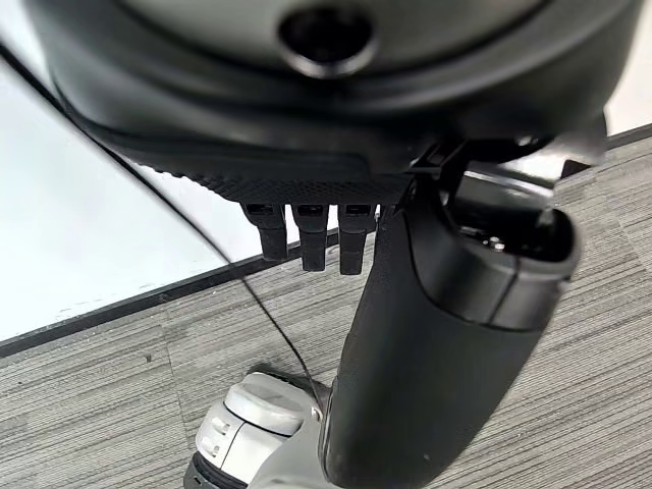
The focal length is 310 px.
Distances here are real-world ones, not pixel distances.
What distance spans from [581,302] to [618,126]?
1.287 feet

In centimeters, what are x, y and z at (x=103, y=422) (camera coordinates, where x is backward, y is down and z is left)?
(-57.6, 31.0, 44.4)

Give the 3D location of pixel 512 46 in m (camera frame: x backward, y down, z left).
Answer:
(-0.041, -0.027, -0.023)

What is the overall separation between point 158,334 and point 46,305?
0.204 meters

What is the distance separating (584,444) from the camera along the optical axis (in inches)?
22.73

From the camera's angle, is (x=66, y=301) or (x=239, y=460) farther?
(x=66, y=301)

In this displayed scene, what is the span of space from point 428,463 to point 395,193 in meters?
0.070

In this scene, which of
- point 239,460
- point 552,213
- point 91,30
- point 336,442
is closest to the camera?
point 91,30

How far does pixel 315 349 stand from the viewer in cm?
61.5

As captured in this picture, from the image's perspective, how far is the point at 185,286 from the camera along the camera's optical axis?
0.640 metres

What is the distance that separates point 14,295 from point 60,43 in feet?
2.359

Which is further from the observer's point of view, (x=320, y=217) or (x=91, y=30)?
(x=320, y=217)

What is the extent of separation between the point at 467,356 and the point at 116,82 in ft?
0.230

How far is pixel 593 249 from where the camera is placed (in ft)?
2.181

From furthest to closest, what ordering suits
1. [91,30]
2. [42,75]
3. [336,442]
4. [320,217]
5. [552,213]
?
[42,75] → [320,217] → [336,442] → [552,213] → [91,30]

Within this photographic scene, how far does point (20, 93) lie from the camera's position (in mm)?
229

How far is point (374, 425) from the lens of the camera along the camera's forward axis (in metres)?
0.079

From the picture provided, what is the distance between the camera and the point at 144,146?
5.3cm

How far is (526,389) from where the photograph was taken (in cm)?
59.9

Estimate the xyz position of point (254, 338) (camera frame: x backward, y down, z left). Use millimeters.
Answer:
(-615, 164, 173)

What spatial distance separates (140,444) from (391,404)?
69.7cm

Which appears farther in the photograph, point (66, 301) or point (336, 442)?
point (66, 301)

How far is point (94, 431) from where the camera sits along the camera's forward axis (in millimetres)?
573
